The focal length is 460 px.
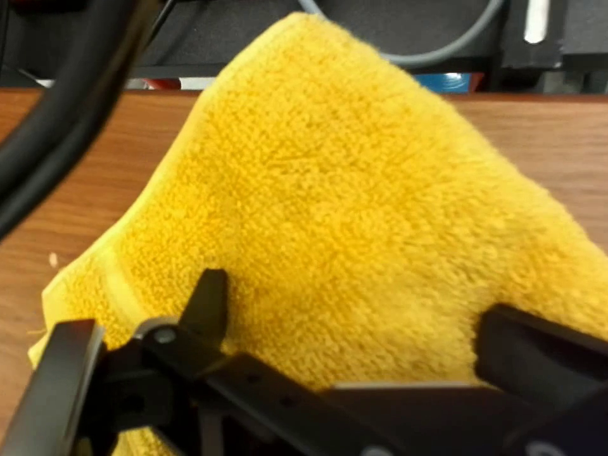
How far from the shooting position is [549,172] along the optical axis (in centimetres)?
15.2

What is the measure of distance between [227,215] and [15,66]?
0.218 m

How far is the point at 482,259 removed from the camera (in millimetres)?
134

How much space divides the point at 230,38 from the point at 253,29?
13mm

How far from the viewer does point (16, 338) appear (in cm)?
19.2

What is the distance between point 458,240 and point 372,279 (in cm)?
2.6

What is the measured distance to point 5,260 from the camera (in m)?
0.200

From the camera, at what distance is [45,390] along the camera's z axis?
0.085 meters

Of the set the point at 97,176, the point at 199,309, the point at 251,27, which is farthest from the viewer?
the point at 251,27

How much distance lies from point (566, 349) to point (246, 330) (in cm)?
8.6

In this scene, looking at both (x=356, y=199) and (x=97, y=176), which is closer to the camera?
(x=356, y=199)

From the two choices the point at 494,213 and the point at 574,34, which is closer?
the point at 494,213

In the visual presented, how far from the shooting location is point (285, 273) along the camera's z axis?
0.142 m

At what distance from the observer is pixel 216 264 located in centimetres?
14.8

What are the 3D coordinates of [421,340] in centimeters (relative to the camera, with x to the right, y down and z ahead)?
(3.3, 3.2, 13.5)

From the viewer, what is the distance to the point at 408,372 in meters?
0.136

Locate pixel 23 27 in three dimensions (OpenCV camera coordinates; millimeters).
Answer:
(-176, -126, 281)

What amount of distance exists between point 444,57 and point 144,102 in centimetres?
13.0

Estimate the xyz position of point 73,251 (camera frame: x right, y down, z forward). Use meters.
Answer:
(-0.098, 0.010, 0.191)

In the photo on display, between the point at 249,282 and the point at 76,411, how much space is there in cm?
7.0

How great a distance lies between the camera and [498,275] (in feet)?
0.442

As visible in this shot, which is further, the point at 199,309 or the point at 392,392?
the point at 199,309

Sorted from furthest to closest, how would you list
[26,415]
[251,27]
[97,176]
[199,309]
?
[251,27] > [97,176] > [199,309] > [26,415]
